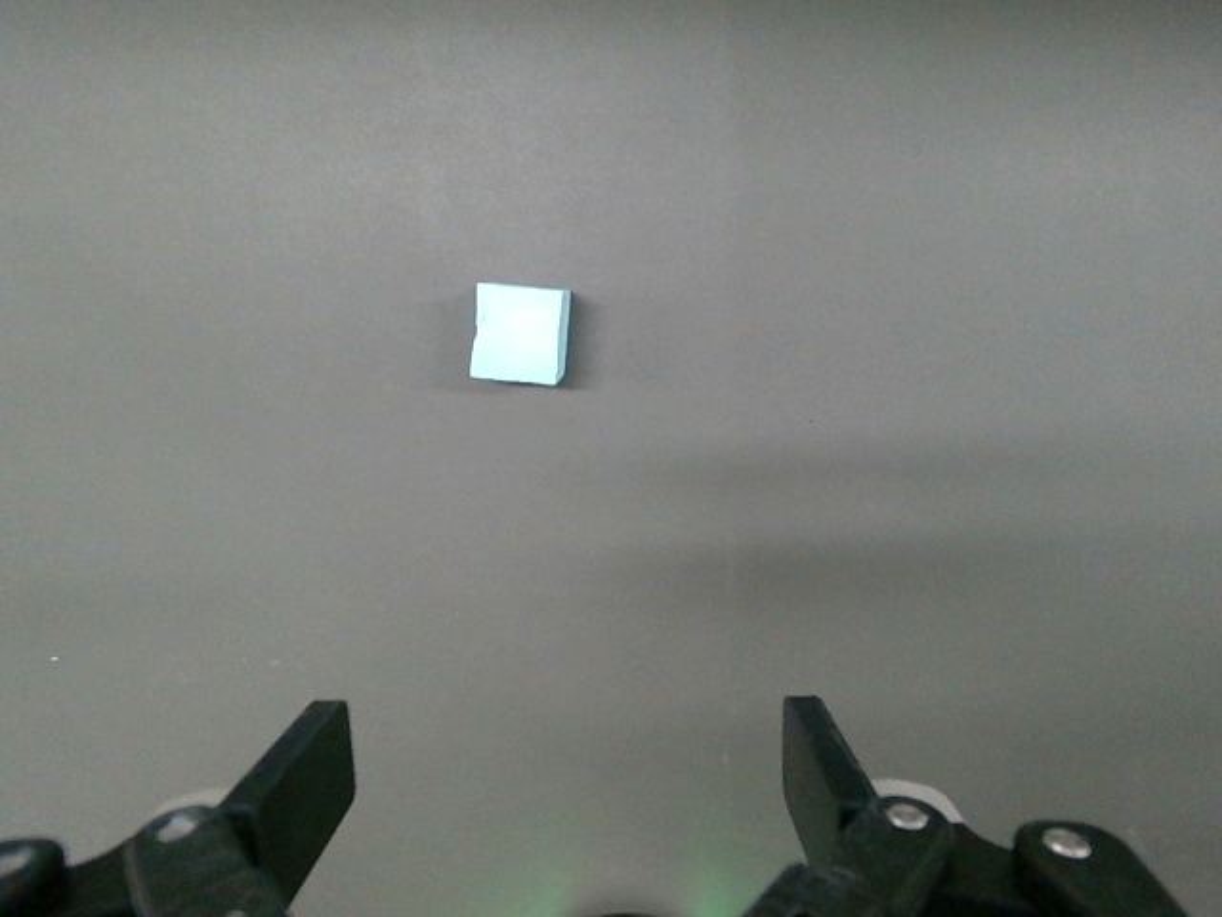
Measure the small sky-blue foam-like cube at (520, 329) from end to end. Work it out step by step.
Physical size ≈ 6.4 cm
Opposite edges: (516, 380), (524, 287)
Size in pixels = √((524 - 516)² + (380 - 287)²) = 93 px
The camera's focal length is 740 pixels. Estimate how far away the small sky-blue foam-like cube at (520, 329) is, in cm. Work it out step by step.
Depth = focal length × physical size / size in pixels = 740 × 6.4 / 93 = 50.9 cm
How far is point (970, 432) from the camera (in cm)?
55.4
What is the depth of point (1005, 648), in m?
0.595
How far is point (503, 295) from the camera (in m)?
0.508
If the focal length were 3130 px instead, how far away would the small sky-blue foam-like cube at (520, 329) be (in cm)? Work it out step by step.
Depth = focal length × physical size / size in pixels = 3130 × 6.4 / 93 = 215.4 cm
